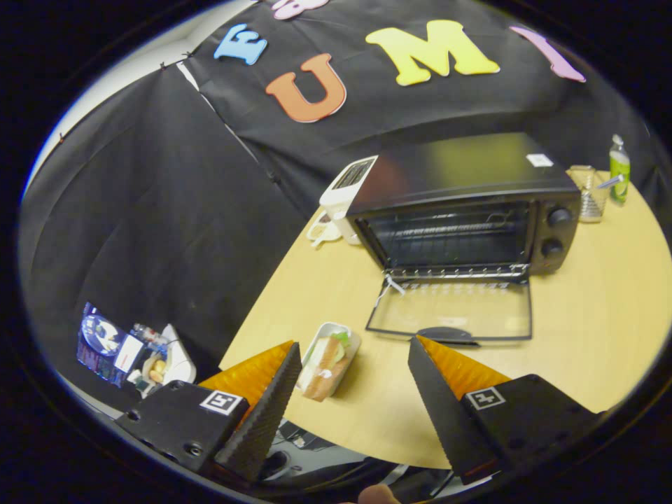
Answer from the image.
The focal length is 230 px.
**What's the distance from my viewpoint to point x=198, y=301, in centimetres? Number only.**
81.9

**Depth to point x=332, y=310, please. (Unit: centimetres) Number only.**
46.2

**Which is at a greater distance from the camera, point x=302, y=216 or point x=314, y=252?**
point x=302, y=216

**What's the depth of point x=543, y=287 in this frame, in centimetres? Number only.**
25.1

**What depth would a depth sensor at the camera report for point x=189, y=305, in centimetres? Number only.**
78.6

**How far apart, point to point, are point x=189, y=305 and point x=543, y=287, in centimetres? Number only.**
113.1

